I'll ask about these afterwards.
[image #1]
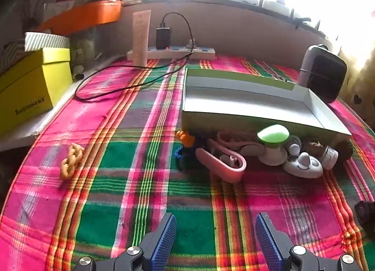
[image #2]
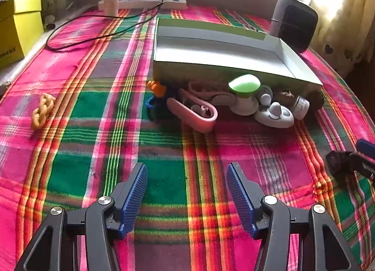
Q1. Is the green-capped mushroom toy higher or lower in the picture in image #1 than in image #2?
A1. lower

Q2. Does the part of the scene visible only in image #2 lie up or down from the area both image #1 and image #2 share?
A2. down

